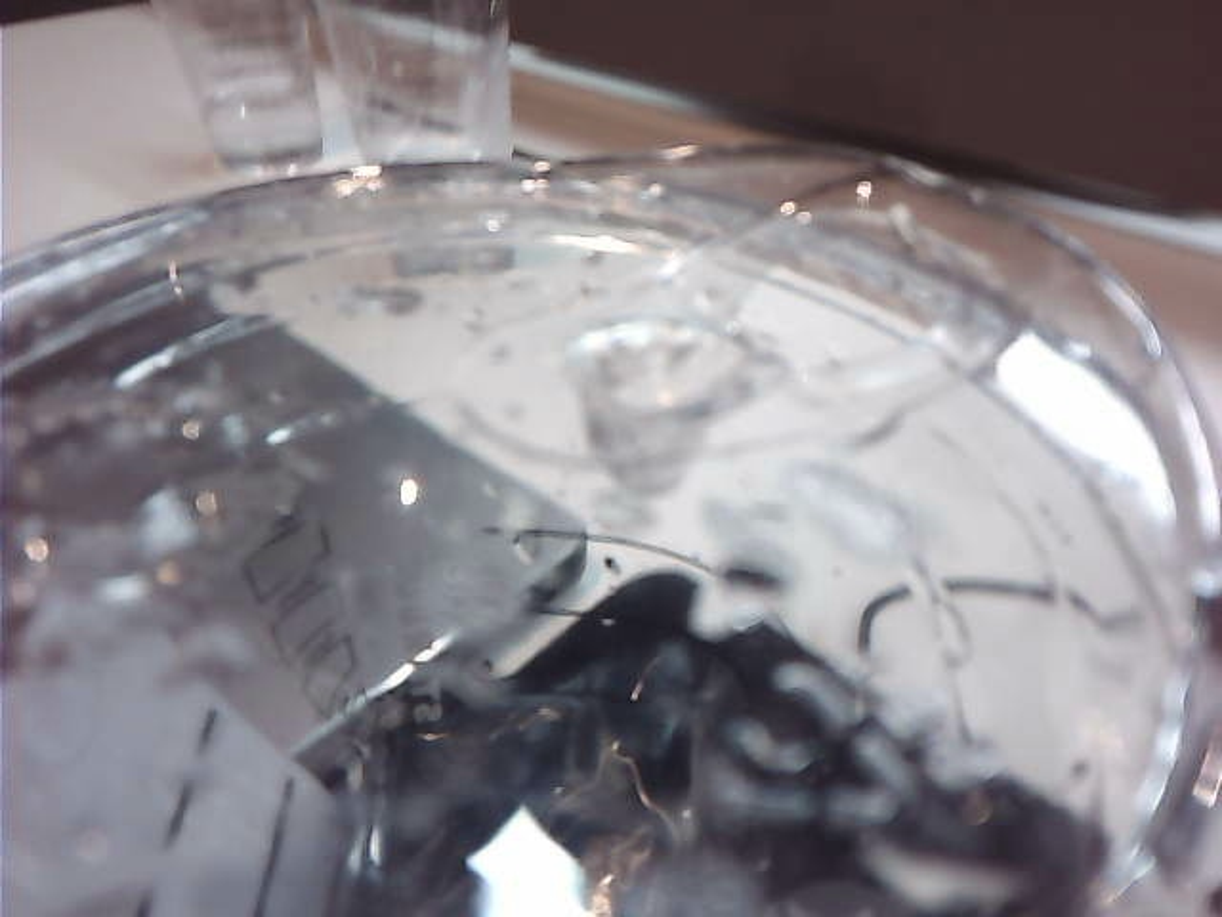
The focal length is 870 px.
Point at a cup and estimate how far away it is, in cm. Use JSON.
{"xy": [422, 65], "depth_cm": 36.7}
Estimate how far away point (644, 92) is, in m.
0.647
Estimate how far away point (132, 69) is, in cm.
74.9
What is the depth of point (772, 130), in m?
0.583
